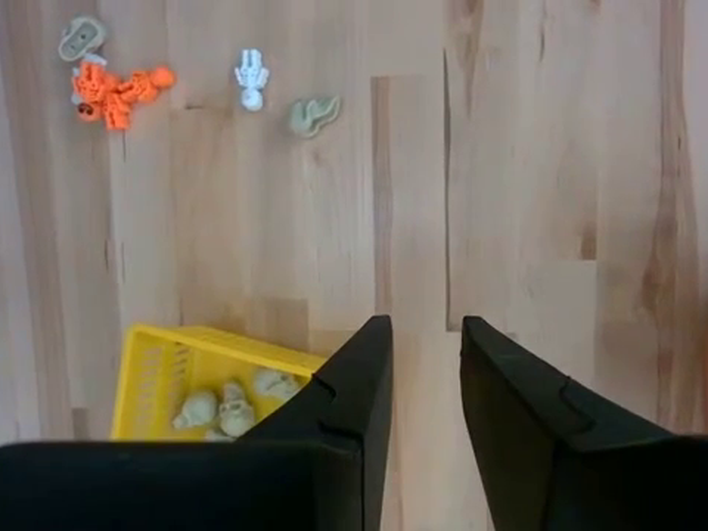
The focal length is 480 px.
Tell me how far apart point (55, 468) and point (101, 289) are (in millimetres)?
339

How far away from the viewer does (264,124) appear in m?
0.304

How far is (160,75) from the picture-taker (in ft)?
1.006

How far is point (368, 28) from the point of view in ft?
0.932

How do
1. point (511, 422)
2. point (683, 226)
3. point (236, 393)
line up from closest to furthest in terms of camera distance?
point (511, 422) < point (683, 226) < point (236, 393)

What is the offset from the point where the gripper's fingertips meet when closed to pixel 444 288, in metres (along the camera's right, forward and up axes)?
(0.037, 0.181, 0.004)

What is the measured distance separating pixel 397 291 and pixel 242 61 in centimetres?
17.1

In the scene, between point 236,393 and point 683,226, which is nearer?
point 683,226

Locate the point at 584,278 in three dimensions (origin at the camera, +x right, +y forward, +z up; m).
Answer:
(0.135, 0.271, -0.007)

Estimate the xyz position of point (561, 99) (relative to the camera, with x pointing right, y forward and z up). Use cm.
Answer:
(11.8, 26.5, 9.5)

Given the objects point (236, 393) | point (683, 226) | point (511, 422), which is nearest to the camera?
point (511, 422)

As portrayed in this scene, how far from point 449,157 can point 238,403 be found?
20.1cm

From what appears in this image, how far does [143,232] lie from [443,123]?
20.7 centimetres

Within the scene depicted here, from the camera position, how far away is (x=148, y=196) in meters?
0.325

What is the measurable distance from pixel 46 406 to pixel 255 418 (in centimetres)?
16.1

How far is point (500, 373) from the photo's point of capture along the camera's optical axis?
0.251 ft

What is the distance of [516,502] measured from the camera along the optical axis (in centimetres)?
7.3

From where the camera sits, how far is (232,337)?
30.8cm

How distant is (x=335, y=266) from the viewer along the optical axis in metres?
0.303

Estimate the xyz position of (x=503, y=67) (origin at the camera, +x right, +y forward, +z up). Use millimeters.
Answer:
(86, 270, 114)

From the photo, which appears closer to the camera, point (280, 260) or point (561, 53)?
point (561, 53)

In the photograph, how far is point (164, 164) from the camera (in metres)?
0.321

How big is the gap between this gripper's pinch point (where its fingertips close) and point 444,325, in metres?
0.188

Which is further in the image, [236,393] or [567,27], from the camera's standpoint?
[236,393]

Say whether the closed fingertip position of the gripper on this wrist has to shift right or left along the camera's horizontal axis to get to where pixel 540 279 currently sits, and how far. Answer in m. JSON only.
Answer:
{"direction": "right", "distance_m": 0.092}

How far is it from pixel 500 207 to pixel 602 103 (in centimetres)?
8.0

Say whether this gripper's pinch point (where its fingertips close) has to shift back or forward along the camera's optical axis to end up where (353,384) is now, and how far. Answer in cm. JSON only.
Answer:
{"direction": "back", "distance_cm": 3.5}
